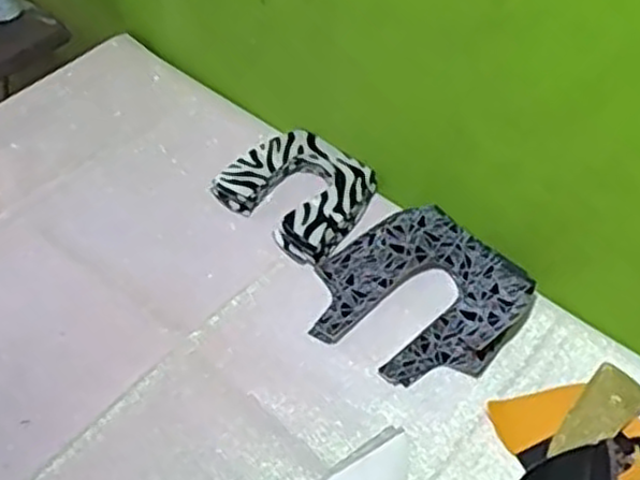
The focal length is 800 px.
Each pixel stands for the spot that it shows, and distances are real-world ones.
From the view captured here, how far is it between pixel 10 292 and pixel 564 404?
556 millimetres

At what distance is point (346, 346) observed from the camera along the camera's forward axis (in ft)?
2.521

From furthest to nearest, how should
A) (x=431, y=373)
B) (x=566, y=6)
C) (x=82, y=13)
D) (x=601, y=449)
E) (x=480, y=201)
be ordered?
1. (x=82, y=13)
2. (x=480, y=201)
3. (x=431, y=373)
4. (x=601, y=449)
5. (x=566, y=6)

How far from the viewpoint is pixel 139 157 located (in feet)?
3.071

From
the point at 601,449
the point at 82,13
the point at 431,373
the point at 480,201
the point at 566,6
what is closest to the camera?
the point at 566,6

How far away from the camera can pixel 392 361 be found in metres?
0.752

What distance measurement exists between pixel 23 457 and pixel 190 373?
163 millimetres

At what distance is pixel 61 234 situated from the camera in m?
0.861

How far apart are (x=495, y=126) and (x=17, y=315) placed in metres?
0.504

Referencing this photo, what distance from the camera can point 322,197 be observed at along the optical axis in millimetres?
863

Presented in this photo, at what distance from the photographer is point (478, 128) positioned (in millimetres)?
753

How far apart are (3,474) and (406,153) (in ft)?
1.656

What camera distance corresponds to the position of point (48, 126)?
38.18 inches

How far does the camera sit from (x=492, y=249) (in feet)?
2.684

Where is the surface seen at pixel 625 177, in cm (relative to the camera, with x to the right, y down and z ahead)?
(25.2, -5.1, 65.9)

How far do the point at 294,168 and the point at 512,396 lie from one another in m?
0.350

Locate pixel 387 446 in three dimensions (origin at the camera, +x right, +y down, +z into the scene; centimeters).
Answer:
(5.8, 18.0, 69.7)

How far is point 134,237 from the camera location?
85.3 cm

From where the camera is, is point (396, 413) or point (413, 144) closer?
point (396, 413)

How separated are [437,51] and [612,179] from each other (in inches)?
7.69

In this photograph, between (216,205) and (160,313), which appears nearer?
(160,313)

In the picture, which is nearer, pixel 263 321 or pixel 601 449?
pixel 601 449

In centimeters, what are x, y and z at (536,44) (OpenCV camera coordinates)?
(17.5, -15.8, 64.6)
